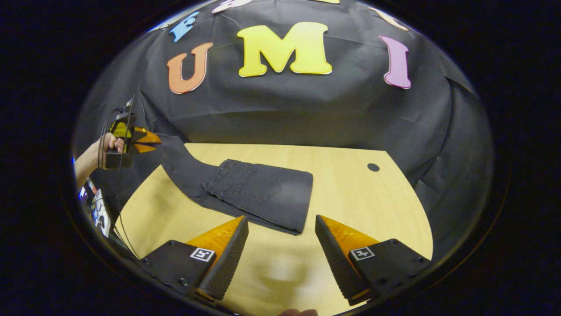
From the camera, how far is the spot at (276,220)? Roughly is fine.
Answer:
approximately 31 centimeters
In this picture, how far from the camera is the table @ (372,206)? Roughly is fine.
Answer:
approximately 34 centimeters
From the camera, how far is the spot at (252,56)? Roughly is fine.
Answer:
approximately 40 centimeters
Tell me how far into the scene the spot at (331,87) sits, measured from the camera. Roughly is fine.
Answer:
approximately 43 centimeters
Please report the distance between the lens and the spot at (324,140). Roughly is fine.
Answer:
approximately 61 centimeters
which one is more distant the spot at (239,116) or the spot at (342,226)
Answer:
the spot at (239,116)
